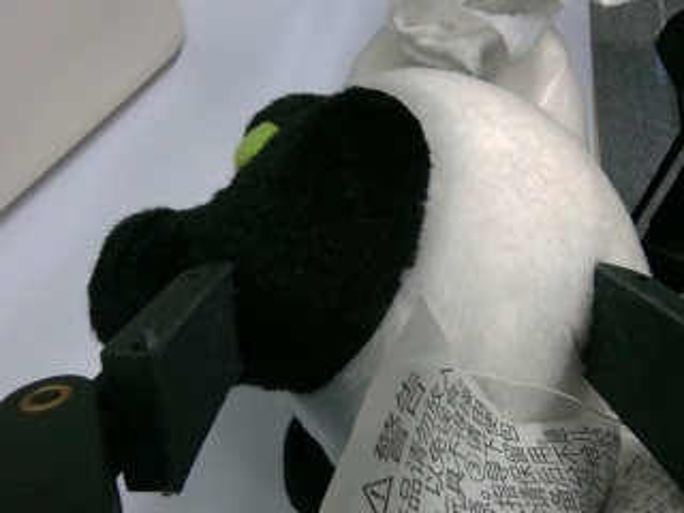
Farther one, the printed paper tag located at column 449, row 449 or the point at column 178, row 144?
The point at column 178, row 144

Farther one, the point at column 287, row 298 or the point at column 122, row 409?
The point at column 287, row 298

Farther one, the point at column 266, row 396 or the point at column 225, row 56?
The point at column 225, row 56

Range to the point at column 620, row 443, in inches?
3.7 inches

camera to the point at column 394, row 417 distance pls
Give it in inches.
3.3 inches

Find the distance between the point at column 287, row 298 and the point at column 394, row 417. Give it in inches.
1.2 inches

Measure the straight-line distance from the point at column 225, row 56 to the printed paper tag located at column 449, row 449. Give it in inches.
12.4 inches

